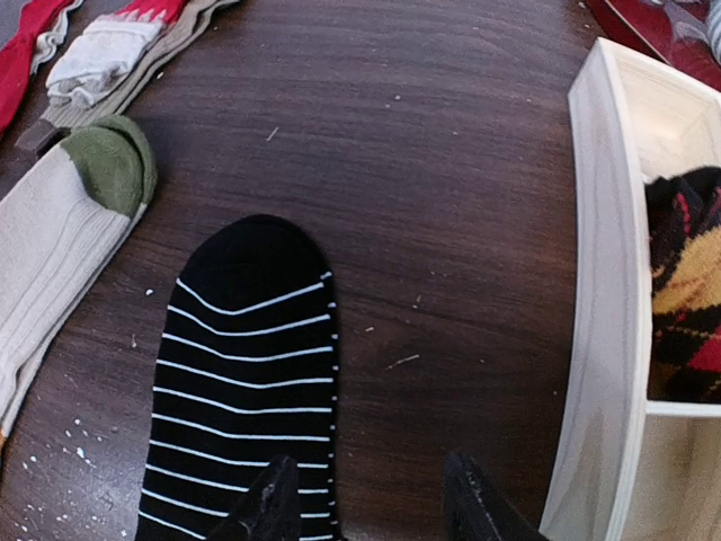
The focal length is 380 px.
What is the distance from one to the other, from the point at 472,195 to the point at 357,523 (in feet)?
0.506

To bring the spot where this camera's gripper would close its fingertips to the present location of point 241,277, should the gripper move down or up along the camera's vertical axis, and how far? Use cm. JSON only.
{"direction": "up", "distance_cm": 5.0}

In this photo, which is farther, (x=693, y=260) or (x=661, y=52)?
(x=661, y=52)

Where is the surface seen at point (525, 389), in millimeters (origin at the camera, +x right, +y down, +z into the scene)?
(67, 51, 147)

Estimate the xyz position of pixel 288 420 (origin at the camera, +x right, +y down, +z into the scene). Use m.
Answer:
(-0.030, 0.060, 0.140)

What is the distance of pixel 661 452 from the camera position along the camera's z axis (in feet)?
0.427

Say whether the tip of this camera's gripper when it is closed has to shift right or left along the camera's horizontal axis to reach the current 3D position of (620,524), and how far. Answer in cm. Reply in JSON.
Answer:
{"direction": "right", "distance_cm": 8.0}

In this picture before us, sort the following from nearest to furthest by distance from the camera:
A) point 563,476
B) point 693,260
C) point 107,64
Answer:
point 693,260 → point 563,476 → point 107,64

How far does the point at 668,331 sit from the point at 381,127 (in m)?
0.166

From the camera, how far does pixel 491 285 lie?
0.161m

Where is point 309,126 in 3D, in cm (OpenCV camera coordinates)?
(-3.0, -7.4, 18.9)

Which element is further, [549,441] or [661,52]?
[661,52]

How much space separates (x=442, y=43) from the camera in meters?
0.212

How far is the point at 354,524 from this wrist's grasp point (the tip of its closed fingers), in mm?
62

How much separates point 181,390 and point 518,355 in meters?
0.143

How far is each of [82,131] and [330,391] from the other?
18.7 centimetres

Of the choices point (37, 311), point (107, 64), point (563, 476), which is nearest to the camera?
point (563, 476)

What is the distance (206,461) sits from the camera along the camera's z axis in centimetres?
13.3

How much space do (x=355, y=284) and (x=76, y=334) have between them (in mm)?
146

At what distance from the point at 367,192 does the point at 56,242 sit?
0.543 ft

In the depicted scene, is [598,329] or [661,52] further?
[661,52]

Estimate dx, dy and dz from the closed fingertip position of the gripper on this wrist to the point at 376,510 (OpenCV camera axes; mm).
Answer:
(3, 42, 40)

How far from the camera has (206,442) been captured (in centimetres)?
13.6

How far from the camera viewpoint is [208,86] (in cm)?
20.2

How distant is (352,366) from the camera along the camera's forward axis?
5.95 inches

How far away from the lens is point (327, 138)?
18.7cm

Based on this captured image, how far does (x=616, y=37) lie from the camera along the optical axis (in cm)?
21.2
